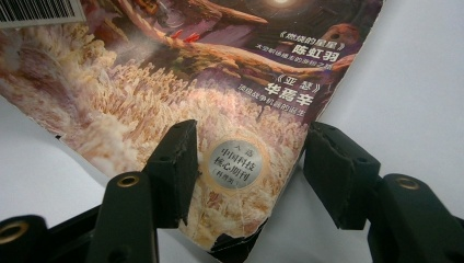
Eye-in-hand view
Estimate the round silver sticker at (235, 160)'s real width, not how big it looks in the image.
2.3 centimeters
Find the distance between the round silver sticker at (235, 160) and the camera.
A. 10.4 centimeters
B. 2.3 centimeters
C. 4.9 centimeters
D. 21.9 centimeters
A
